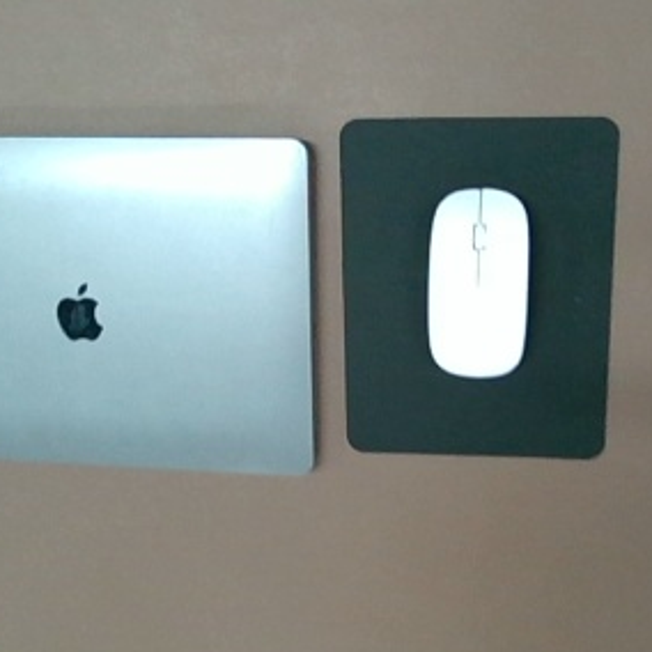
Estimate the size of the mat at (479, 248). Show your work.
Real span ≈ 20.7 cm
Edge pixels: (479, 118), (479, 455)
Span in pixels = 455 - 118 = 337 px
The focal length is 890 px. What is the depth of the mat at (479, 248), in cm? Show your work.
Distance = focal length × real span / span in pixels = 890 × 20.7 / 337 = 54.7 cm
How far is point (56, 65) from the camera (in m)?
0.54
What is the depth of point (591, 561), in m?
0.58
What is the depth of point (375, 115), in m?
0.52
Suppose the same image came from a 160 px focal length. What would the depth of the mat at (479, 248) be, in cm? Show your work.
Distance = focal length × real span / span in pixels = 160 × 20.7 / 337 = 9.8 cm
